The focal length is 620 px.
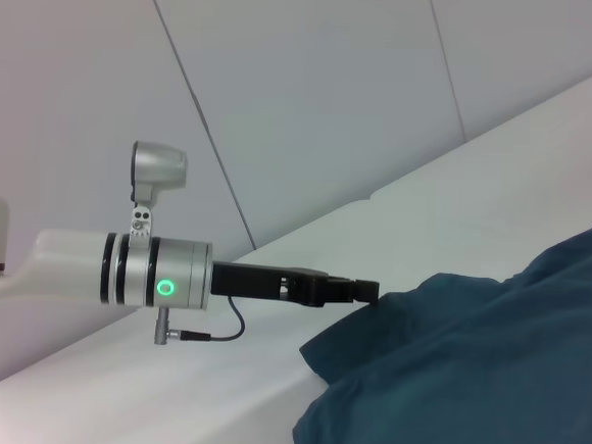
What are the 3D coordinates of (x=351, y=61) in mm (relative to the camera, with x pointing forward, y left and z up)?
(912, -81, 234)

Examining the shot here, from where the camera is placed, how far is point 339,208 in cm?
93.3

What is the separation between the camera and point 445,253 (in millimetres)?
673

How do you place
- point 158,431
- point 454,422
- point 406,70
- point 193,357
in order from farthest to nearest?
point 406,70
point 193,357
point 158,431
point 454,422

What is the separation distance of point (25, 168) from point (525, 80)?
2.561 feet

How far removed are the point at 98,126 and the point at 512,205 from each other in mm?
519

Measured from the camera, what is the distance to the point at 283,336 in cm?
63.6

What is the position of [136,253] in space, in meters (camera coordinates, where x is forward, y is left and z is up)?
(0.469, 0.121, -0.024)

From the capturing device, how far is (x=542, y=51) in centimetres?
103.8

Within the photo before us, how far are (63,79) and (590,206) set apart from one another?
0.623 metres

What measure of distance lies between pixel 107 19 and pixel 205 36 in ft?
0.409

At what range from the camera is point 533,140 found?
2.942 feet

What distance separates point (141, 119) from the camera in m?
0.815

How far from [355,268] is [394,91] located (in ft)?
1.152

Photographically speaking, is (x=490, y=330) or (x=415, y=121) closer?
(x=490, y=330)

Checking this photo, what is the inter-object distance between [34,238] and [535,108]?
2.600 feet

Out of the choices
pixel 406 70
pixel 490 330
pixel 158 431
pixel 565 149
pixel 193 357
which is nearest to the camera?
pixel 490 330

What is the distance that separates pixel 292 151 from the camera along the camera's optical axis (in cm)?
90.8

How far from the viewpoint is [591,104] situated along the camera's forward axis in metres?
0.948

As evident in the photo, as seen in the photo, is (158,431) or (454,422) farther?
(158,431)

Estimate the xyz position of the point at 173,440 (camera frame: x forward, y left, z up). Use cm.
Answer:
(53.9, 10.7, -19.1)

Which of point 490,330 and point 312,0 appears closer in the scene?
point 490,330

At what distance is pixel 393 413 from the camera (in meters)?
0.445
